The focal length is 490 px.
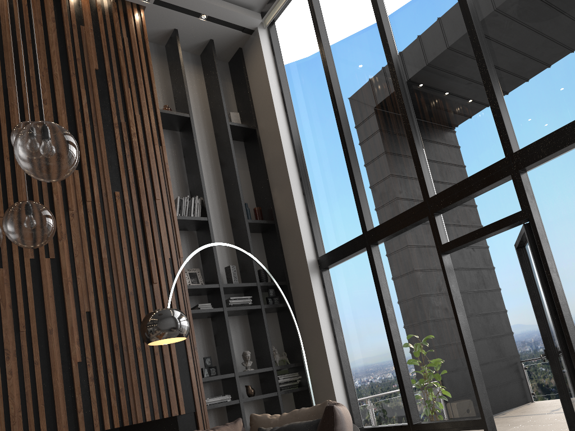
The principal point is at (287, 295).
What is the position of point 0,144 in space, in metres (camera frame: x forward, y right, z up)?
(4.53, -2.64, 1.39)

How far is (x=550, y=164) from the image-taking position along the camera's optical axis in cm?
381

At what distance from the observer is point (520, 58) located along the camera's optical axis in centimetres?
396

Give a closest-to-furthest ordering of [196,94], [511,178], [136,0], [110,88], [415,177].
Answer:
1. [511,178]
2. [415,177]
3. [110,88]
4. [136,0]
5. [196,94]

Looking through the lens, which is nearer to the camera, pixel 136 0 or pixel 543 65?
pixel 543 65

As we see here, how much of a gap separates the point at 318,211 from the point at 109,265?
8.51 feet

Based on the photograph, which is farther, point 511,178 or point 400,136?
point 400,136

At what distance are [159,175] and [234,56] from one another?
2667 mm

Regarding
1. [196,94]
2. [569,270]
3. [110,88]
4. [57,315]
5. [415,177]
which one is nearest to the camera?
[569,270]

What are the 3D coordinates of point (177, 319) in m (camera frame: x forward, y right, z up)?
(3.14, -0.71, -0.15)

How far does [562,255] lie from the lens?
377cm

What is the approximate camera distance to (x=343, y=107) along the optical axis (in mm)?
5627

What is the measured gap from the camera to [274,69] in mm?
6458

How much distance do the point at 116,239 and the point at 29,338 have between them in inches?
48.9

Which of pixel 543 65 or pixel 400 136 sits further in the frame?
pixel 400 136

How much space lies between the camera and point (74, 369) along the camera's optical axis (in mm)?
4328

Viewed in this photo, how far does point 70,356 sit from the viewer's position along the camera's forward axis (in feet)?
14.3

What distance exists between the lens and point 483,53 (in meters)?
4.13

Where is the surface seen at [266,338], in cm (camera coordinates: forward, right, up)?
(580, -25, -51)

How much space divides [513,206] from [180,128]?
13.4 feet

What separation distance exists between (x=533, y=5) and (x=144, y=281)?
4.14 m

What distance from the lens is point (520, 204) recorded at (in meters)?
3.91

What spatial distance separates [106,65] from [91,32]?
401 millimetres
